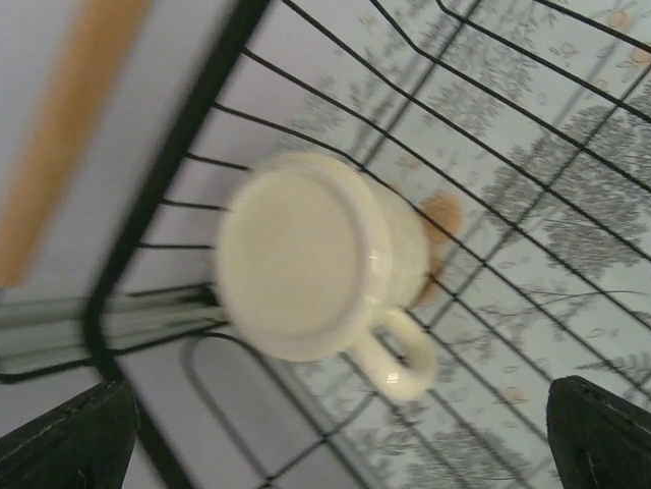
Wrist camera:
Where does the cream mug at <320, 250> sit laterally compared with the fingertips? Answer in centimetres. Use signs: + is right. Answer: -0.8
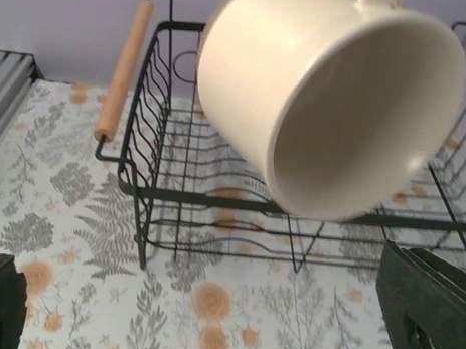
Where does the cream mug at <287, 63> sit laterally compared with the fingertips? Answer in centimetres. Positive means right. Answer: +2.5
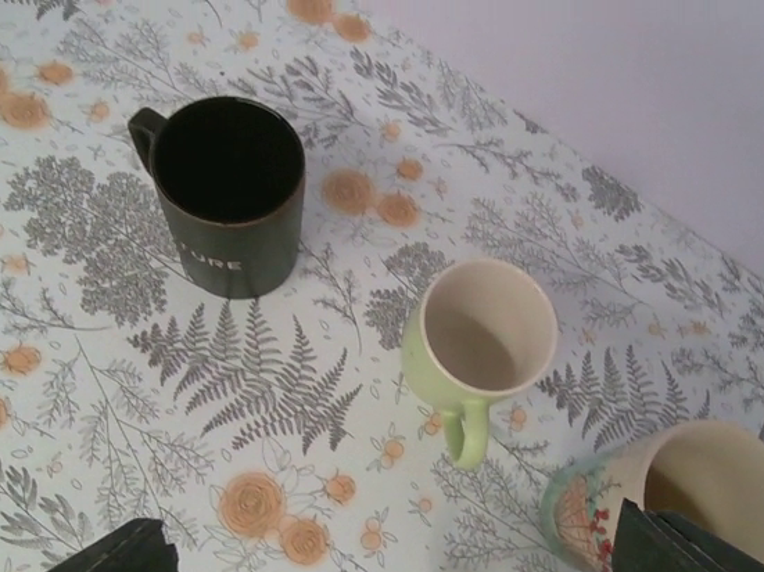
Where does the green mug at <481, 326> sit laterally compared with the fingertips? Answer in centimetres. Count right as positive. Answer: +4.7
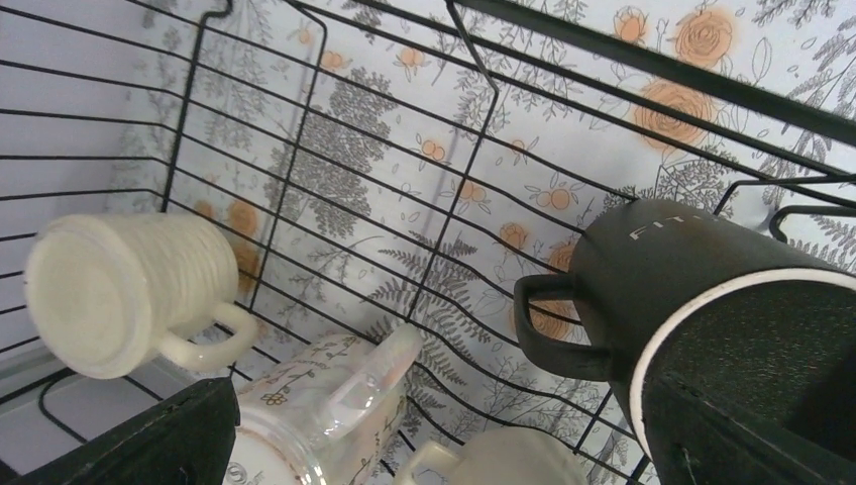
Where does the cream ribbed mug at <132, 275> sit laterally compared with the fingertips? Answer in centimetres. Count right as positive. Answer: -17.3
